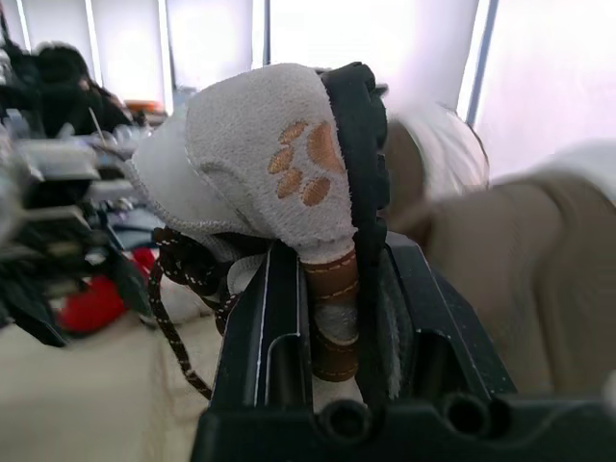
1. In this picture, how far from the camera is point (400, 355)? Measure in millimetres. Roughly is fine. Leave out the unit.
67
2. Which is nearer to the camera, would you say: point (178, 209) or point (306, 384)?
point (306, 384)
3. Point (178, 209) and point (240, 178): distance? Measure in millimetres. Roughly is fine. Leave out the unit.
21
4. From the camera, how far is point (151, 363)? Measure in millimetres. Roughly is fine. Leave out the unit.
444
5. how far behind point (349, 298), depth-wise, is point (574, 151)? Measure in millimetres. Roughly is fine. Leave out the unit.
72
